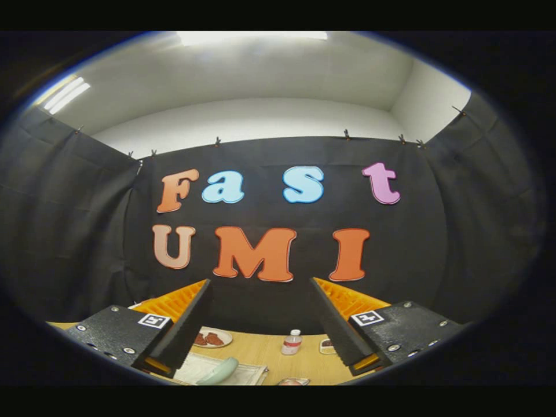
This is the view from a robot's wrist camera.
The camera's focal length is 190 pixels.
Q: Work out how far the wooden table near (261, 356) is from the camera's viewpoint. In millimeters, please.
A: 477
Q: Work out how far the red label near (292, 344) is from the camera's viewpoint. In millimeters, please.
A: 480
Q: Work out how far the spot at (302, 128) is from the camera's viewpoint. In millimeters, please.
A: 1267
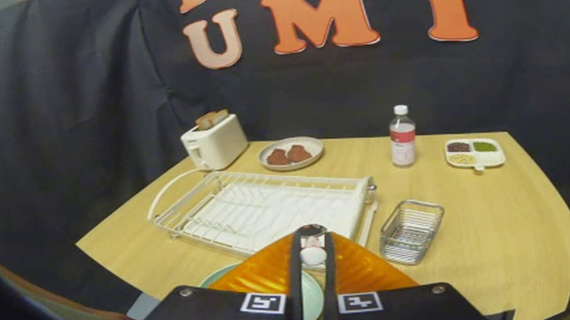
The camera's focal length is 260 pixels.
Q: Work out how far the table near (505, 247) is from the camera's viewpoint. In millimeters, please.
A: 278
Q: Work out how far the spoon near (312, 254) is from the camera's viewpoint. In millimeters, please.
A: 126
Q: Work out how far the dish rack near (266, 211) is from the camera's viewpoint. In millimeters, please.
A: 545
